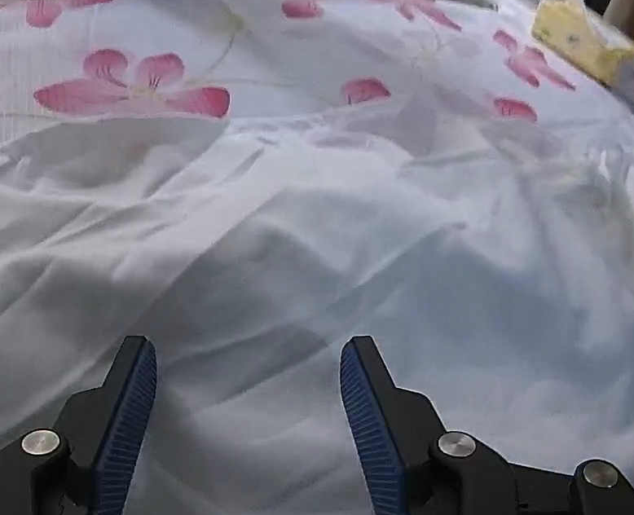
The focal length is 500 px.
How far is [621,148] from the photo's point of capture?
13.88 inches

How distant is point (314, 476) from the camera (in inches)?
4.59

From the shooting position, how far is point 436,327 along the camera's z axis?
150 millimetres

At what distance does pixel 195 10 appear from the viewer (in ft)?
1.073

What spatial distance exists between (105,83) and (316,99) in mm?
119

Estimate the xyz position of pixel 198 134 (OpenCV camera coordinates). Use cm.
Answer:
(-5.6, -5.8, 23.0)

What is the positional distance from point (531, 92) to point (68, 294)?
0.380 m

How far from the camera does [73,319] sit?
0.115 metres

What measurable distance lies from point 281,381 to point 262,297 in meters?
0.023

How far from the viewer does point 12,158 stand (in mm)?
186

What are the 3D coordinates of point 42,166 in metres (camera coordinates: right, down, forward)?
(-0.116, -0.038, 0.188)

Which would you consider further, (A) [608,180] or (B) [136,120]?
(A) [608,180]

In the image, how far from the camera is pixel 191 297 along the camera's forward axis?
0.128 metres

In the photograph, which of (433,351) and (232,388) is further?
(433,351)

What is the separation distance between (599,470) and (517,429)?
0.074 meters

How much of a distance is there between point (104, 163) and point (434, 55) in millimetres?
278

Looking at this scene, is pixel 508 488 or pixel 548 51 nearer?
pixel 508 488

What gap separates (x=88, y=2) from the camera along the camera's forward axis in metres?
0.307

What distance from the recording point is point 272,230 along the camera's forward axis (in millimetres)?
147

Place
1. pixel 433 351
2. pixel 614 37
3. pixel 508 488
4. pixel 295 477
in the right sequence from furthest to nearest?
pixel 614 37
pixel 433 351
pixel 295 477
pixel 508 488

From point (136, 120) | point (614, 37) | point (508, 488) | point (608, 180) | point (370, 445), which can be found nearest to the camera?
point (508, 488)

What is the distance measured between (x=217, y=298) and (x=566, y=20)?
50.4cm

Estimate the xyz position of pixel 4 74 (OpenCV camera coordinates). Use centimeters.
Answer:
(-17.1, -10.0, 22.5)
